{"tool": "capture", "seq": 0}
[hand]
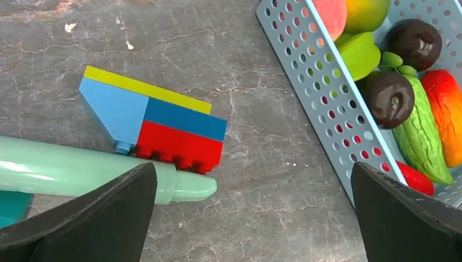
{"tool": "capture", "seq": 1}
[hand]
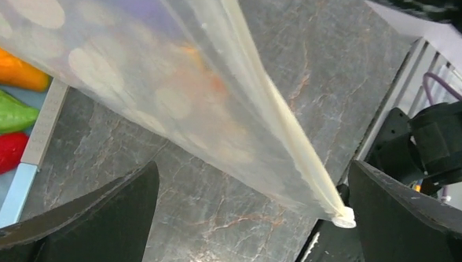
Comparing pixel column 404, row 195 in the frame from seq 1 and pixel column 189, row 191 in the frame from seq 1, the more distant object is pixel column 189, row 191 in the frame from seq 1.
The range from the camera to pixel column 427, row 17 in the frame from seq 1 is 0.074 metres.
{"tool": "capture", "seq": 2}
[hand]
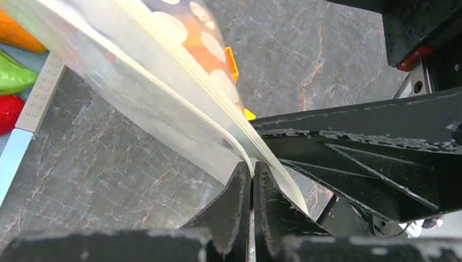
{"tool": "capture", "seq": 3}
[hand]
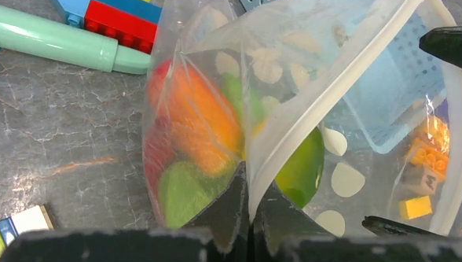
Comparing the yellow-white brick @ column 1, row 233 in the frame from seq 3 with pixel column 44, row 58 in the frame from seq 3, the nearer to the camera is the yellow-white brick @ column 1, row 233 in the frame from seq 3.
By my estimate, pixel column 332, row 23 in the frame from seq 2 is 0.488 metres from the camera.
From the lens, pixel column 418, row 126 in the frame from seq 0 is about 0.348 metres away.
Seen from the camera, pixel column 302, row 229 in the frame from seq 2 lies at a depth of 0.079 metres.
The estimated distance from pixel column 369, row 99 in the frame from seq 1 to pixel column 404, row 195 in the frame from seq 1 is 0.442 metres.
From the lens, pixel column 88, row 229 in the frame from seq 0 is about 0.093 metres away.
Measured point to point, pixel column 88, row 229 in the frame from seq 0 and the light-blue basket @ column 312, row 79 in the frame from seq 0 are 0.256 metres apart.
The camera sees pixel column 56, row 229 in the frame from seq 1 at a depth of 0.083 metres.
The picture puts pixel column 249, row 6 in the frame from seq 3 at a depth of 0.392 metres.
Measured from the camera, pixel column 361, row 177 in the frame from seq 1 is 0.130 metres away.
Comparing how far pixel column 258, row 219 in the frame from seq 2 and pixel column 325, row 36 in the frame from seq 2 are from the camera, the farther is pixel column 325, row 36 in the frame from seq 2.
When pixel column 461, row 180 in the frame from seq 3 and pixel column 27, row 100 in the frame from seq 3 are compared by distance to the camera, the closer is pixel column 461, row 180 in the frame from seq 3.
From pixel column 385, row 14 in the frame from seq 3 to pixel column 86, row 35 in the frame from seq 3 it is 0.269 metres.
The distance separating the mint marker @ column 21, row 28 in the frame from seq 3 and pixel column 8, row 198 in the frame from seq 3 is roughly 0.139 metres.
